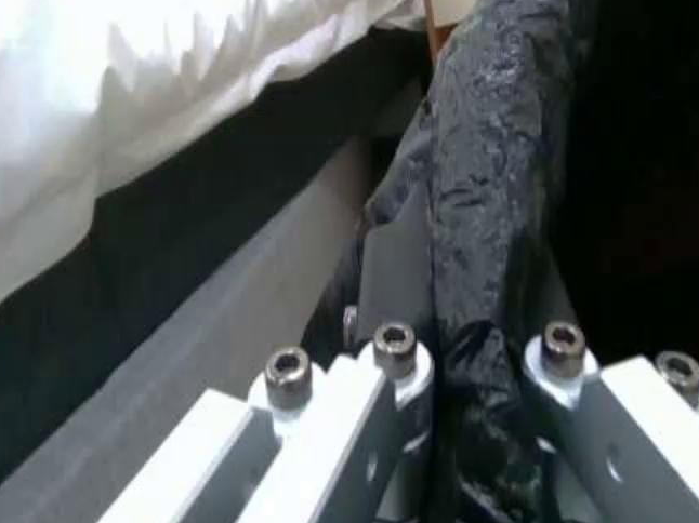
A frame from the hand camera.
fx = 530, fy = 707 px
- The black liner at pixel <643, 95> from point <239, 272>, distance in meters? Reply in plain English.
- As the crow flies, the black liner at pixel <643, 95> to point <239, 272> is 0.472 meters.
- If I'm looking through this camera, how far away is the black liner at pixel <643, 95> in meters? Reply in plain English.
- From the viewpoint of this photo, the black liner at pixel <643, 95> is 0.171 meters away.
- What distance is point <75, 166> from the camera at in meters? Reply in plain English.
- The camera sees point <75, 166> at a depth of 0.374 meters.
